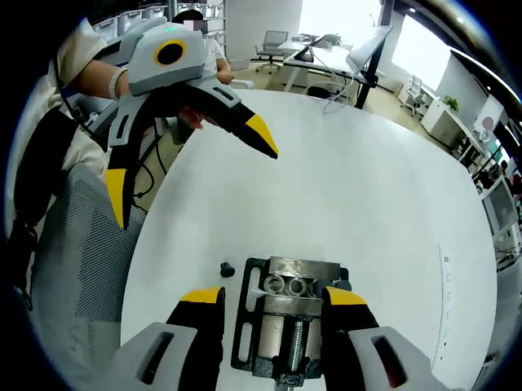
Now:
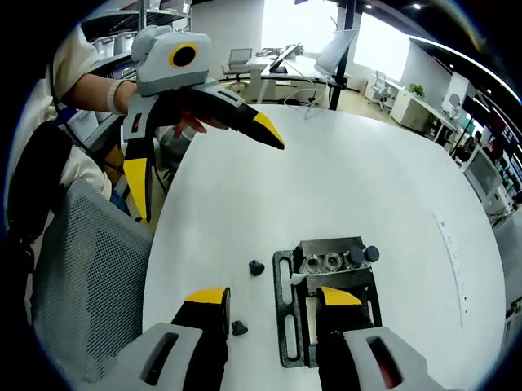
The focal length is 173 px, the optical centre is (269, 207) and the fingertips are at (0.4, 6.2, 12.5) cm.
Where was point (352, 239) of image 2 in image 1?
[328, 264]
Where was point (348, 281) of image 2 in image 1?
[309, 309]
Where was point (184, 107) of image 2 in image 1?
[181, 101]
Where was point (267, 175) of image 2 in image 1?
[264, 174]
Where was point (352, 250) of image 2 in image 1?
[320, 279]
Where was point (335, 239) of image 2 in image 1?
[308, 262]
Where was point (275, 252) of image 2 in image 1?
[248, 258]
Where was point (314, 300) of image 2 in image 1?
[271, 318]
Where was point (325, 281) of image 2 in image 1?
[285, 303]
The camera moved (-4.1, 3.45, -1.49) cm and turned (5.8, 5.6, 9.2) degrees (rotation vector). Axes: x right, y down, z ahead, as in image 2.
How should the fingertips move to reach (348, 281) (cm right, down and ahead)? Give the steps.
In image 1: (309, 309)
Lens distortion: too large to triangulate
Depth by eye: about 15.9 cm
Right of the camera: about 8.5 cm
Down from the camera: about 7.9 cm
From the fingertips = (right, down, depth) - fingertips = (8.5, 7.9, 15.9) - (0.4, 6.2, 12.5) = (8.1, 1.7, 3.4) cm
Between the fingers? no
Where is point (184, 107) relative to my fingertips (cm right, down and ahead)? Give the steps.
In image 1: (181, 101)
Lens distortion: too large to triangulate
Depth by eye: about 17.1 cm
Right of the camera: about -10.5 cm
Down from the camera: about -12.5 cm
From the fingertips = (right, down, depth) - fingertips = (-10.5, -12.5, 17.1) - (0.4, 6.2, 12.5) = (-10.9, -18.7, 4.6) cm
Between the fingers? no
